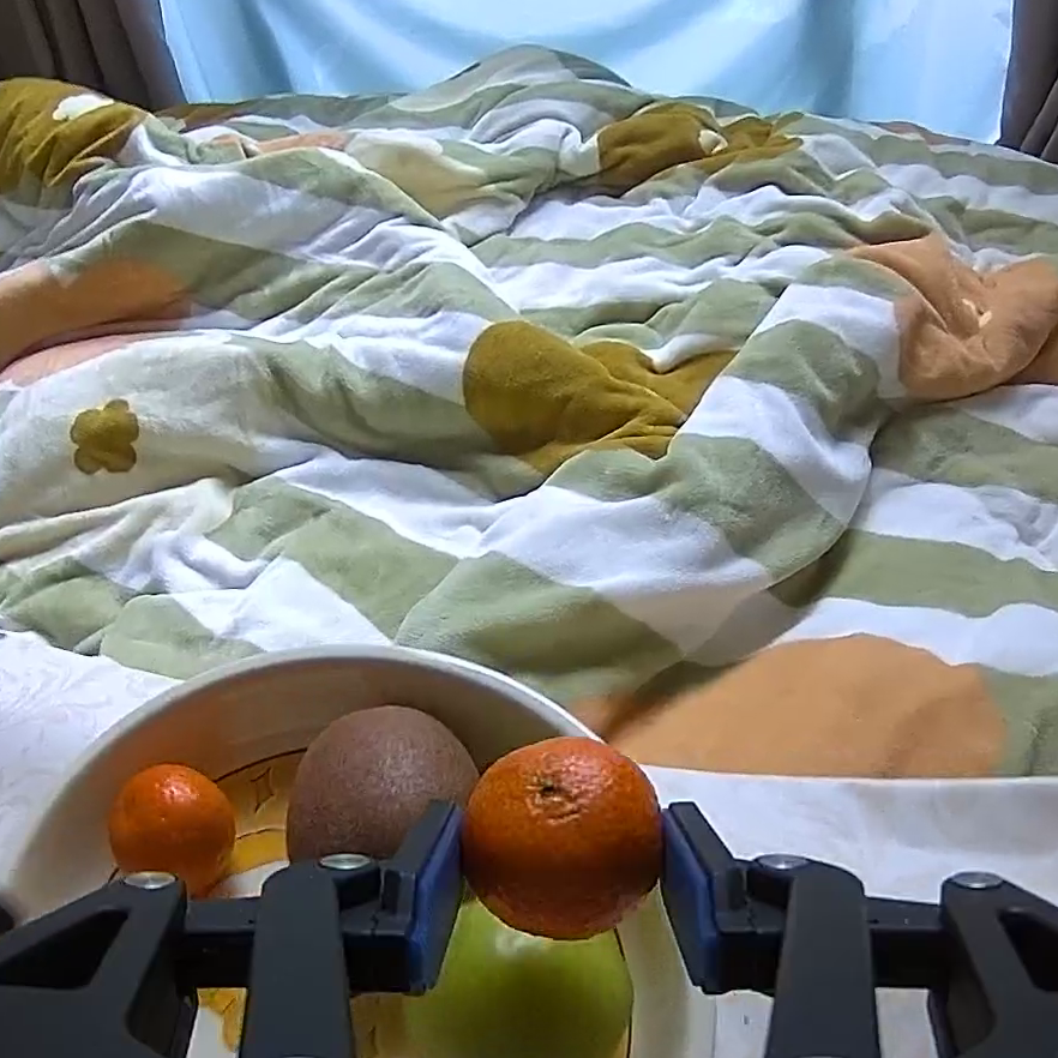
<question>does moving the orange at pixel (563,839) to the bowl at pixel (352,673) mean bringing it closer to the camera or farther from the camera?
[A] closer
[B] farther</question>
<answer>[B]</answer>
<question>In this wrist-camera shot, is the orange at pixel (563,839) to the right or the left of the bowl at pixel (352,673)?
[A] right
[B] left</question>
<answer>[A]</answer>
<question>Assuming the bowl at pixel (352,673) stays put, should the orange at pixel (563,839) be carried down or up in the picture to reach it?
[A] up
[B] down</question>
<answer>[A]</answer>
